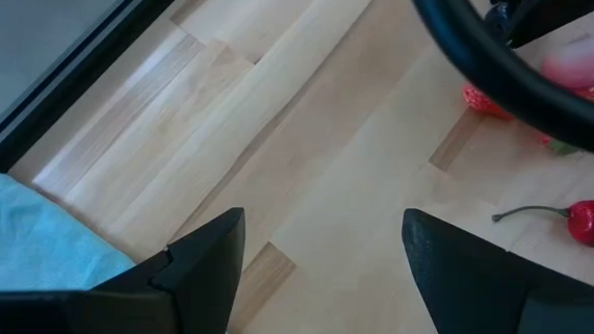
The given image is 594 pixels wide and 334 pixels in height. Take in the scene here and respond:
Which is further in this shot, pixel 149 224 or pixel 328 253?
pixel 149 224

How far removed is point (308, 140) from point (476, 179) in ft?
0.332

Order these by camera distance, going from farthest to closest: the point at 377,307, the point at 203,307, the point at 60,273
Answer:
the point at 60,273, the point at 377,307, the point at 203,307

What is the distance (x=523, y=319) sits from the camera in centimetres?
5.8

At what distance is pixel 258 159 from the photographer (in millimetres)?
217

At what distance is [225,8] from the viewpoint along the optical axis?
0.258 metres

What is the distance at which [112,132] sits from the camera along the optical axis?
24.1cm

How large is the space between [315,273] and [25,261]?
187mm

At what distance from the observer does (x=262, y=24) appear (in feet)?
0.813

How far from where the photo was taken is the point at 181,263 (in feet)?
0.224

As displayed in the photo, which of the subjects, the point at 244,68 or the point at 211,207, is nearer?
the point at 211,207

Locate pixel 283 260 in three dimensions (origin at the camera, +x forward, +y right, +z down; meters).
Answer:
(0.197, -0.008, 0.054)

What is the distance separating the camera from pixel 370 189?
20.0cm

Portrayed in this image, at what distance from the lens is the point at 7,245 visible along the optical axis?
8.57 inches

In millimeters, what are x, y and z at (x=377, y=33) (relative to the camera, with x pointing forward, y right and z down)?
(231, 55, -92)

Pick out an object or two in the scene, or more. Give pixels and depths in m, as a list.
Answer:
- teal cloth [21,233]: 0.218 m

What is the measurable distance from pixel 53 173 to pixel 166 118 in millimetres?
92
